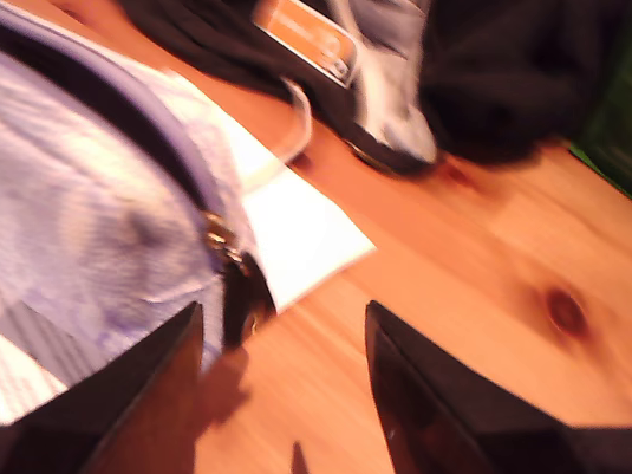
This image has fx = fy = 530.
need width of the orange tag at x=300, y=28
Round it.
4 centimetres
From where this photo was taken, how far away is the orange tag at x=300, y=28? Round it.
44 centimetres
